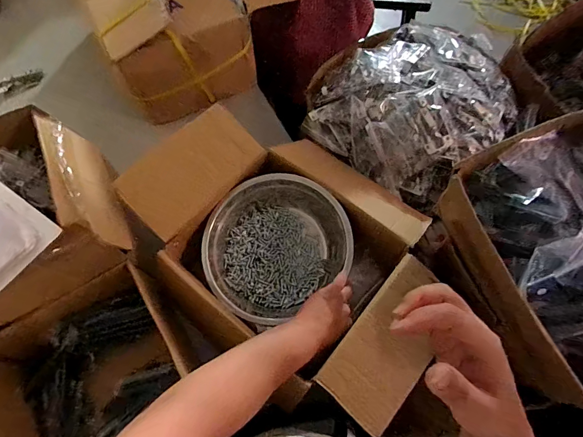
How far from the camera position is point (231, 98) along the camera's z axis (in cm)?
79.6

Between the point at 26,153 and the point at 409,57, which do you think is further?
the point at 409,57

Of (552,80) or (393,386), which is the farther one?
(552,80)

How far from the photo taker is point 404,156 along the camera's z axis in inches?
25.53

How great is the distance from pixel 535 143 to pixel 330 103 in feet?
1.28

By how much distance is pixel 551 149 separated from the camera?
480mm

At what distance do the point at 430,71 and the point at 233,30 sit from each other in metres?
0.40

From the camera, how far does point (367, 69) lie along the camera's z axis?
29.95 inches

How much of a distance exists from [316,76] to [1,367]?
2.585 ft

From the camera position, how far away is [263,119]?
0.82 metres

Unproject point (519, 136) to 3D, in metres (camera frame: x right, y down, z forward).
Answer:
(0.317, -0.114, 0.486)

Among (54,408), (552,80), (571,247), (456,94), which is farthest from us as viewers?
(552,80)

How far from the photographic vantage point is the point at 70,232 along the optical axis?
45.0 centimetres

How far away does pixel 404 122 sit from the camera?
64.8cm

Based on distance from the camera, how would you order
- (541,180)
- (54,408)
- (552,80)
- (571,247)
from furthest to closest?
1. (552,80)
2. (54,408)
3. (541,180)
4. (571,247)

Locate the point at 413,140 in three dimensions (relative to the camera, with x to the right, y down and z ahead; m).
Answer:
(0.224, -0.144, 0.642)

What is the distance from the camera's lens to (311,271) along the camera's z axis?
63.0 cm

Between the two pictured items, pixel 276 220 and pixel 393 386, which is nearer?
pixel 393 386

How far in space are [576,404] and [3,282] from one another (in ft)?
2.21

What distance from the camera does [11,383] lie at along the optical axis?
1.774ft

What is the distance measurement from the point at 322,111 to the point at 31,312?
0.62 meters

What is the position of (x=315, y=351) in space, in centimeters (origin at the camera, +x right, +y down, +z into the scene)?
(3.3, 18.3, 48.0)

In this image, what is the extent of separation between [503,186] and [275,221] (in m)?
0.37
